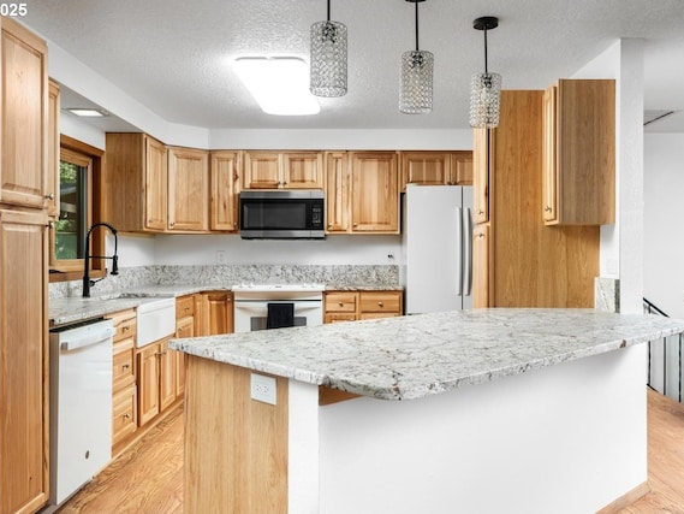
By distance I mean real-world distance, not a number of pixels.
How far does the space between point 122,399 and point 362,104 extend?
2663 mm

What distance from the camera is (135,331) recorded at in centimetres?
345

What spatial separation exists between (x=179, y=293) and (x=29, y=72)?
2219 mm

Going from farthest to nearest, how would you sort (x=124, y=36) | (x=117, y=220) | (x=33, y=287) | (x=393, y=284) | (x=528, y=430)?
(x=393, y=284)
(x=117, y=220)
(x=124, y=36)
(x=33, y=287)
(x=528, y=430)

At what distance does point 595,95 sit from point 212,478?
8.62 ft

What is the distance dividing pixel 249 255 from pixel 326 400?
169 inches

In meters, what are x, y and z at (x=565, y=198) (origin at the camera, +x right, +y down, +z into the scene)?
(1.16, -0.31, 2.87)

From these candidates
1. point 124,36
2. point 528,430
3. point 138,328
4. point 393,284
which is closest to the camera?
point 528,430

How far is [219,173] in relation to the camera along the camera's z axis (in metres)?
5.19

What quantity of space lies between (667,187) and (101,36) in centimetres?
506

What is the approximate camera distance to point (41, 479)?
2.43m

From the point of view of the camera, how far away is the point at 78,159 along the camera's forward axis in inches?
165

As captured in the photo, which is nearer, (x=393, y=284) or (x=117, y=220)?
(x=117, y=220)

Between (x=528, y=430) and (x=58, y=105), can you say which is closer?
(x=528, y=430)

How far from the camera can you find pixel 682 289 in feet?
17.6

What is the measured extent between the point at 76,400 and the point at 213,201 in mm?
2776

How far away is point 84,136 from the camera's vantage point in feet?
13.6

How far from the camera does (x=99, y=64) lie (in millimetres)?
3417

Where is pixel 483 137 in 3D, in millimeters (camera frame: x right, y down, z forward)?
(831, -697, 3242)

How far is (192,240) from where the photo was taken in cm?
551

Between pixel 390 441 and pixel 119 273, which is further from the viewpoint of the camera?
pixel 119 273

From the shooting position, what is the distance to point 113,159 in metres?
4.50

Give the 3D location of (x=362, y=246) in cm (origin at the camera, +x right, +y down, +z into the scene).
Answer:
(20, -11, 553)
